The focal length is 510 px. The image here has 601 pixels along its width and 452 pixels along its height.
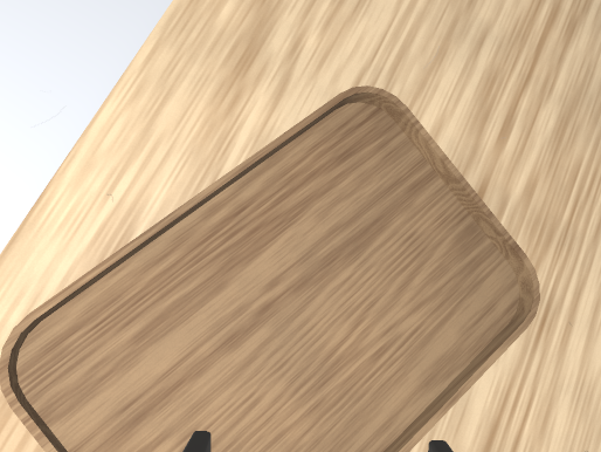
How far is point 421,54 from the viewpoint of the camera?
0.334m

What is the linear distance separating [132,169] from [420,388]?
19.7 centimetres

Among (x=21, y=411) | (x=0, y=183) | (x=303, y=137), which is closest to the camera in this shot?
(x=21, y=411)

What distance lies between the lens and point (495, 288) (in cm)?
30.5

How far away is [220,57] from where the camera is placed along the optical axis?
0.298 meters

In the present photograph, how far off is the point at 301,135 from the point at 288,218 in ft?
0.166

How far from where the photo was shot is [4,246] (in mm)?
246

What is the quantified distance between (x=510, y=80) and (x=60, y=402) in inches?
13.04

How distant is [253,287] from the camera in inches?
10.59

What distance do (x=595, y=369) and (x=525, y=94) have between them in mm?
182

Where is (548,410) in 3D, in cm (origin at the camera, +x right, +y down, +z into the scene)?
(14.6, 10.9, 29.9)

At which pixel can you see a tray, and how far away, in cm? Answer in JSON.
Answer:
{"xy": [278, 327], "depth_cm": 26.7}

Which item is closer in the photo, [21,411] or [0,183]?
[21,411]

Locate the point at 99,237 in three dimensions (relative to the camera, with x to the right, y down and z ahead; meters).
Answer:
(-0.103, 0.006, 0.258)

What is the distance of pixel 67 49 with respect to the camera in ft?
0.908

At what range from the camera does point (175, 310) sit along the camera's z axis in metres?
0.256

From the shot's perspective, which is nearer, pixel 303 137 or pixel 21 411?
pixel 21 411

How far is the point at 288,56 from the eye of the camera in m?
0.309
